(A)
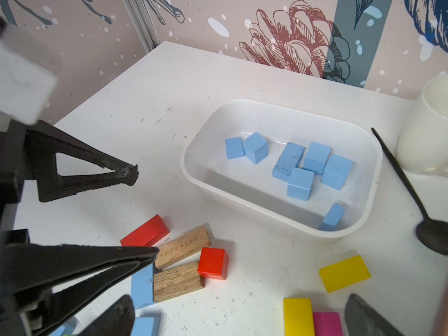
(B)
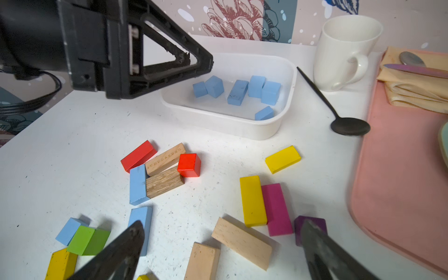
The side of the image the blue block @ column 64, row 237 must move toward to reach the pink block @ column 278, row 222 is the right.
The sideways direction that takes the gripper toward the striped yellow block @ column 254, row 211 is right.
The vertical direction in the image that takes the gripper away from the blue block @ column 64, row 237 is up.
